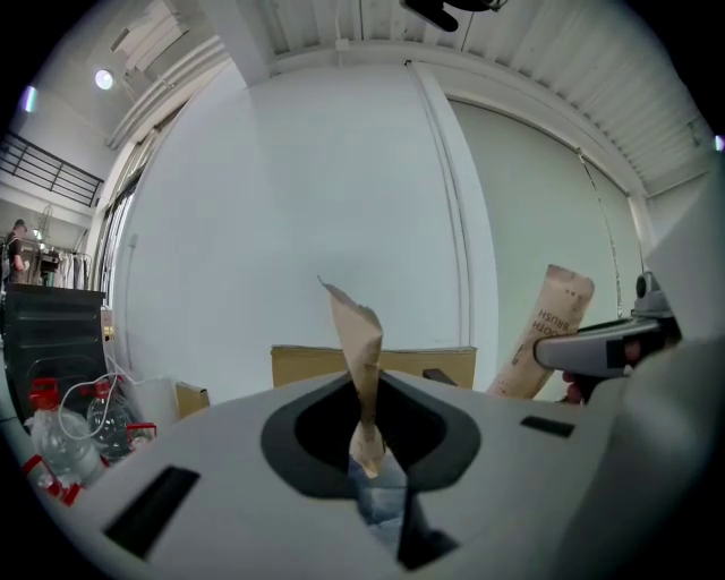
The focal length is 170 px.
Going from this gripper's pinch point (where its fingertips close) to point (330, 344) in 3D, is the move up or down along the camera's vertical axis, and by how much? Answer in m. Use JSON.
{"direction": "down", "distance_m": 0.110}

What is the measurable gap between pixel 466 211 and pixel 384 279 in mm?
356

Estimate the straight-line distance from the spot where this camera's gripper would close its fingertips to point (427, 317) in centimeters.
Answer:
41.0

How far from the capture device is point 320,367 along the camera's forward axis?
1.490 ft

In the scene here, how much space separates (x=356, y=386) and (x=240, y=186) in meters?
0.83

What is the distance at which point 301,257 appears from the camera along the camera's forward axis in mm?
510

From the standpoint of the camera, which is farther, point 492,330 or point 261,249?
point 261,249

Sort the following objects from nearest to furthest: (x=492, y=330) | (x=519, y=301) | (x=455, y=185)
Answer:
(x=492, y=330) < (x=455, y=185) < (x=519, y=301)

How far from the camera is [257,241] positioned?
0.52 m

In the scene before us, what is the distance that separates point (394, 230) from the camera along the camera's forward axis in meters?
0.51

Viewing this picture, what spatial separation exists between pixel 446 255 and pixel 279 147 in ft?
2.60

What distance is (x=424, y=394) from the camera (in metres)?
0.07

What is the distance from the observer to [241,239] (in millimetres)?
523

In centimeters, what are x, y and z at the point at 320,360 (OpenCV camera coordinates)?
(-12.6, 20.4, 45.8)

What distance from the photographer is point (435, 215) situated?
1.674 ft

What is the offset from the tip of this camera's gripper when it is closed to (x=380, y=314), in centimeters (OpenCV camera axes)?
(3.8, 1.8, 37.5)

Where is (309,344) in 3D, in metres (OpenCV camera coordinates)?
(-0.162, 0.166, 0.484)

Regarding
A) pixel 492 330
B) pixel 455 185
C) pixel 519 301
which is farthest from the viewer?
pixel 519 301

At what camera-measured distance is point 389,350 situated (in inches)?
18.22

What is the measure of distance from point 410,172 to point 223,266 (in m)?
0.76

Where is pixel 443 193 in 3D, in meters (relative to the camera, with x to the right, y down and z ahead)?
(0.277, -0.338, 0.519)

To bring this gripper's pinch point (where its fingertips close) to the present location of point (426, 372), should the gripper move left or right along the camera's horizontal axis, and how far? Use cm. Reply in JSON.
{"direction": "right", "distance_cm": 13.8}

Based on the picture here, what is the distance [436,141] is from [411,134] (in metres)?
0.11

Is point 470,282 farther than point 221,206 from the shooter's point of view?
No

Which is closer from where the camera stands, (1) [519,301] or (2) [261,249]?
(2) [261,249]

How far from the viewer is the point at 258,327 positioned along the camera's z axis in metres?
0.49

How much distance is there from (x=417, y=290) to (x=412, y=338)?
0.458 ft
